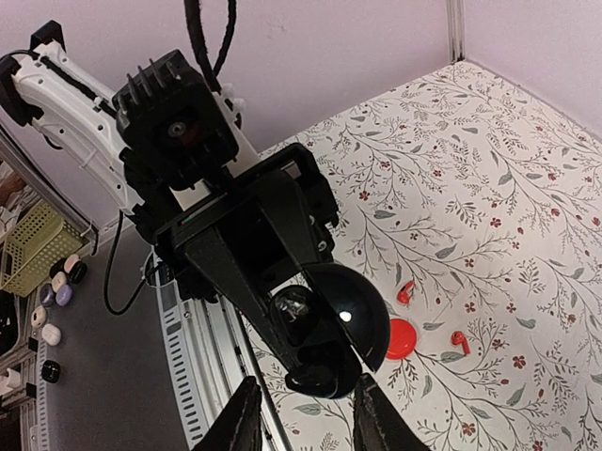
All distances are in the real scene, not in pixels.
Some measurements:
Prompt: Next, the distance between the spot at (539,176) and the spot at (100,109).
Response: About 59.7 centimeters apart.

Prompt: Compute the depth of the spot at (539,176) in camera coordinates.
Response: It's roughly 41.7 centimeters from the lens.

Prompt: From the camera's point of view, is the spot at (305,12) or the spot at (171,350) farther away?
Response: Probably the spot at (305,12).

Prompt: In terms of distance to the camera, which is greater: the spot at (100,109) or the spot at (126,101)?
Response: The spot at (100,109).

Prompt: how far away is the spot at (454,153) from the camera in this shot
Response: Maybe 49.5 centimeters.

